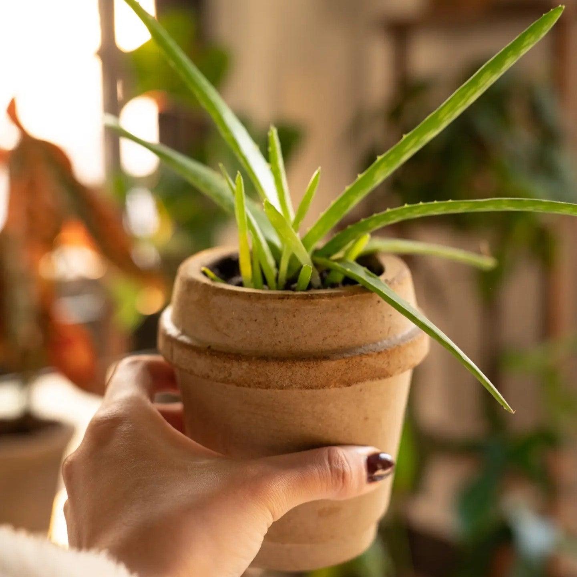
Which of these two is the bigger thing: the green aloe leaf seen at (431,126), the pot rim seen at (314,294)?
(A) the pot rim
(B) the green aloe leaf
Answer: B
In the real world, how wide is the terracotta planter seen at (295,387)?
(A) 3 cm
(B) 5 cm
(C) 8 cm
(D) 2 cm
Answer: C
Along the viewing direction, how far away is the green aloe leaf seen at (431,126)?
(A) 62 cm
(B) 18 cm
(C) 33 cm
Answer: C
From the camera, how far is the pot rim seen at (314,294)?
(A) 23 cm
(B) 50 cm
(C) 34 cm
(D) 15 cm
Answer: C
